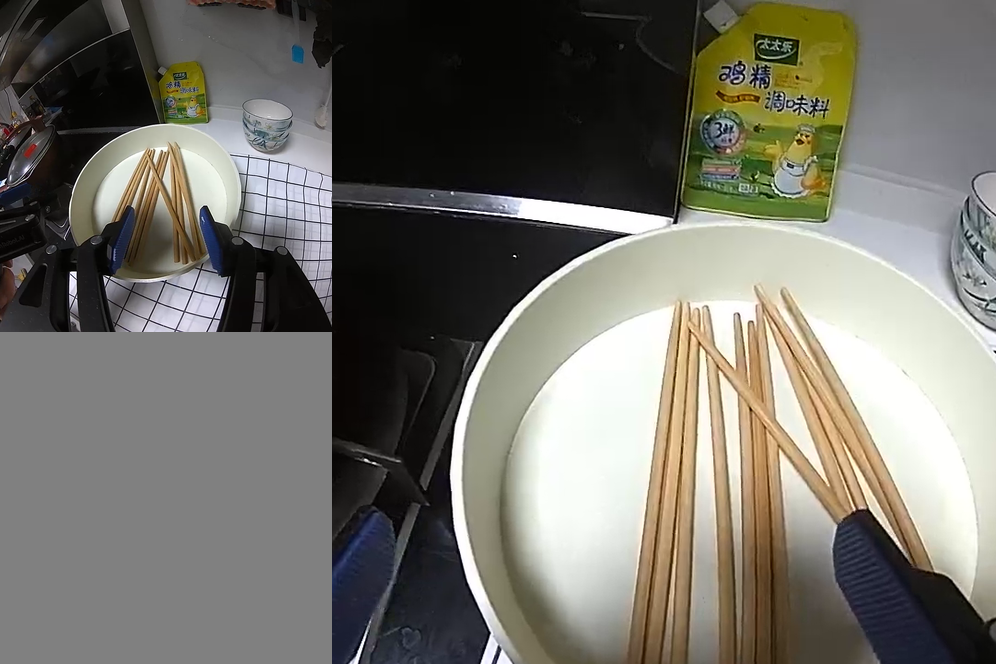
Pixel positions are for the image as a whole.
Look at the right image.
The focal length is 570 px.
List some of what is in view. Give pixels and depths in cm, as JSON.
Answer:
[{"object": "round cream dish", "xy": [479, 439], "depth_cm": 23.9}, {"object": "yellow seasoning pouch", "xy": [768, 116], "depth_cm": 41.9}]

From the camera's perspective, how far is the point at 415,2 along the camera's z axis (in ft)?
1.034

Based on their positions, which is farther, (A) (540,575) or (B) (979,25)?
(B) (979,25)

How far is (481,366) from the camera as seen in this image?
0.244m

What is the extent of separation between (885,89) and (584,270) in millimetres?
300

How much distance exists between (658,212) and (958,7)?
0.296 m

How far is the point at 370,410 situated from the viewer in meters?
0.258

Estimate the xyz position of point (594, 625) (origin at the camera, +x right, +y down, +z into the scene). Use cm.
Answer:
(-3.0, 13.2, 22.9)

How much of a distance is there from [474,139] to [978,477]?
0.417 m

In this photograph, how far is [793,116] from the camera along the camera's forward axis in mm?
416

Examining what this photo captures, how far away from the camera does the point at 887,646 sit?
0.081 metres

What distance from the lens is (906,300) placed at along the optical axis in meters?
0.321

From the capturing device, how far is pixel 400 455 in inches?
10.18

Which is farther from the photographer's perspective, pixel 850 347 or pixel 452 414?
pixel 850 347

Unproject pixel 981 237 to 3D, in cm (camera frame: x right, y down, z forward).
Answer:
(23.7, -7.1, 36.9)

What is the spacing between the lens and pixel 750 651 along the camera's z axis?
8.90 inches

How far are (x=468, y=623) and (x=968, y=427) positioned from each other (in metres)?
0.298

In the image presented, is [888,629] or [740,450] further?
[740,450]
